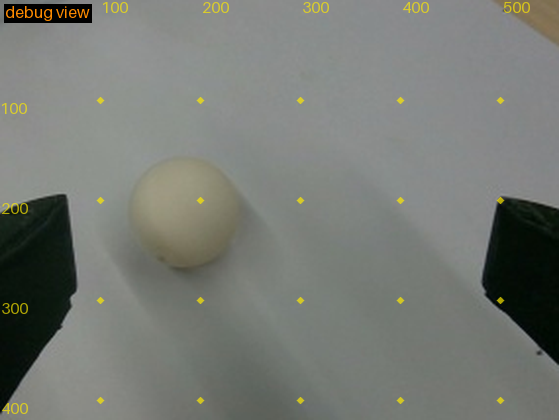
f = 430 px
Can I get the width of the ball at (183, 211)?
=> Maybe 3.8 cm.
